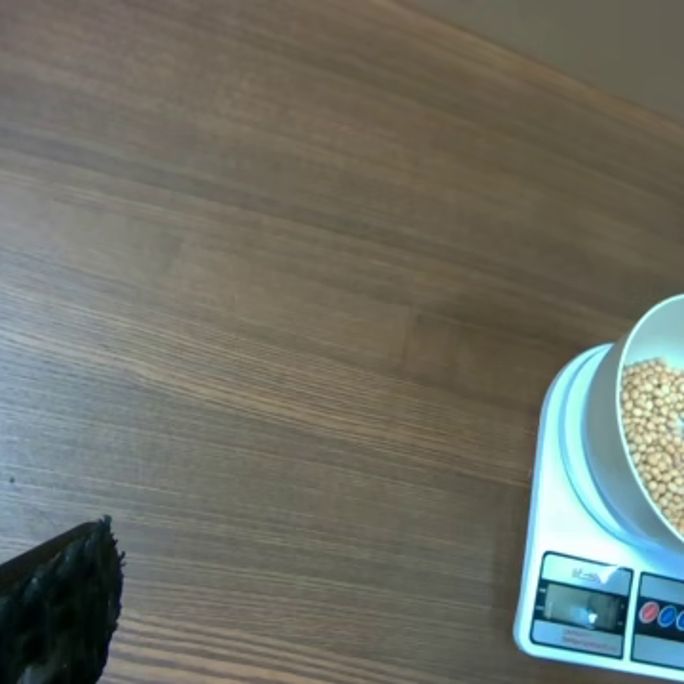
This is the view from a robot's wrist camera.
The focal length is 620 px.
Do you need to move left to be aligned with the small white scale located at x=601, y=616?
No
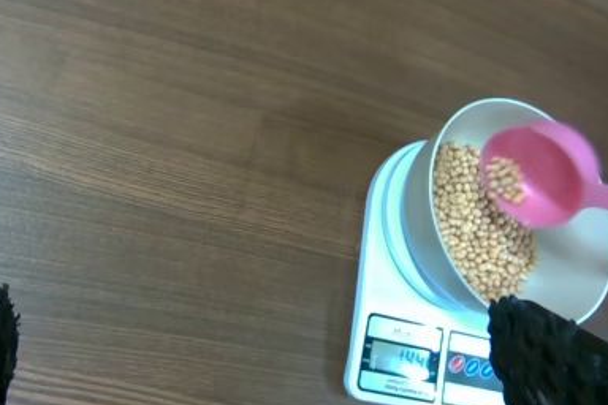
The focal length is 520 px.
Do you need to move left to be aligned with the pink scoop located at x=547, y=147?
No
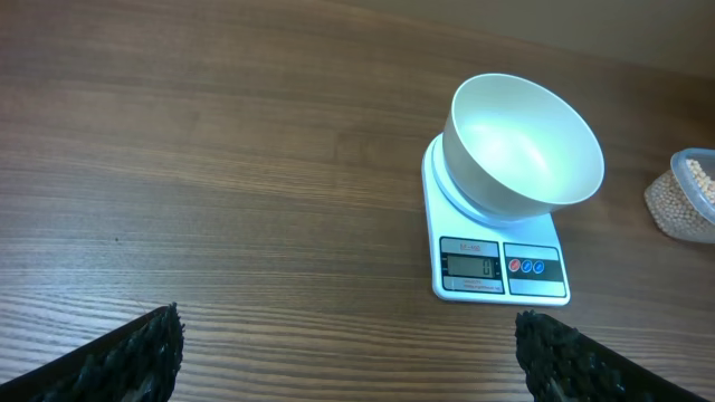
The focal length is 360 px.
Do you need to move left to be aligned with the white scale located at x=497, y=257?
No
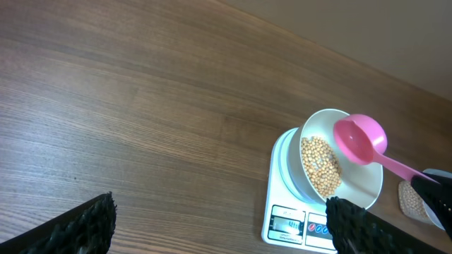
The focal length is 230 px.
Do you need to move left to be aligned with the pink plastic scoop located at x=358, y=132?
No
